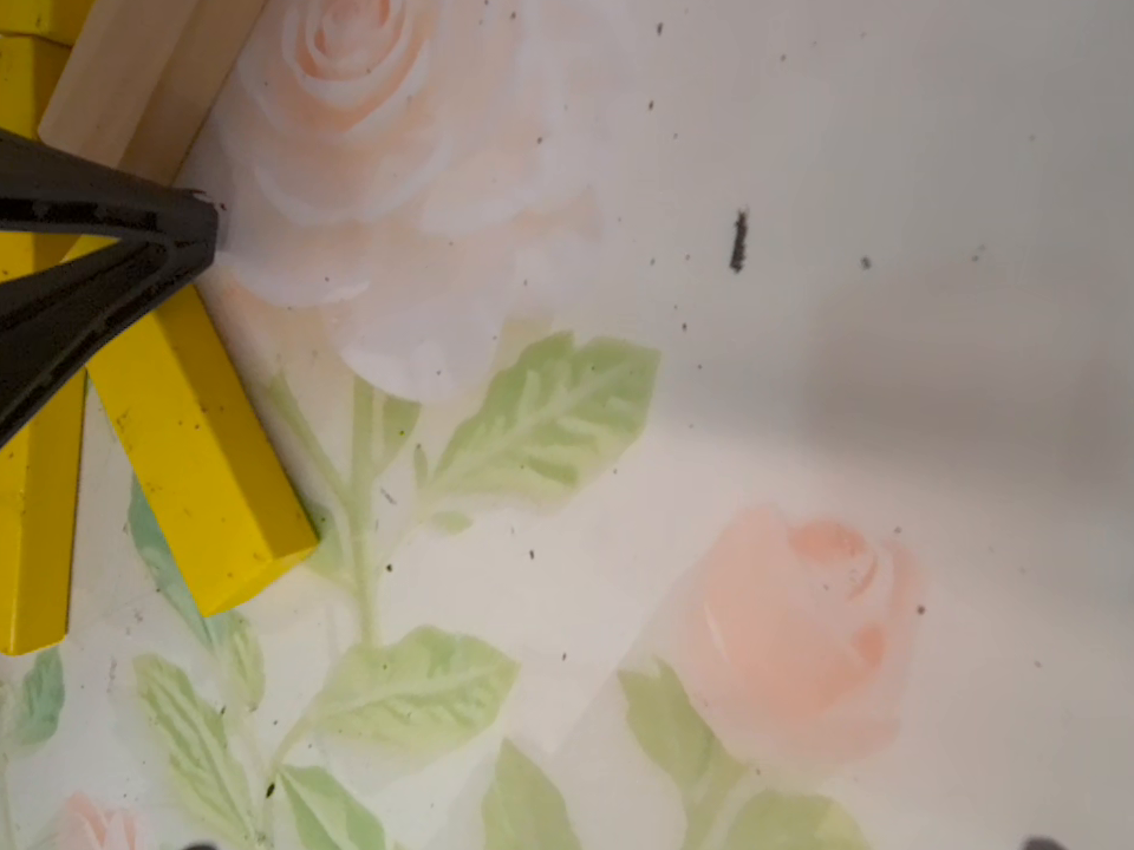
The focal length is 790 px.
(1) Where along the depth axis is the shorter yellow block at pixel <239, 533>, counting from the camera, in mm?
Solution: It's about 185 mm away.
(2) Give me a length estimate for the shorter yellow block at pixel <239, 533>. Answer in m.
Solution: Around 0.068 m long.
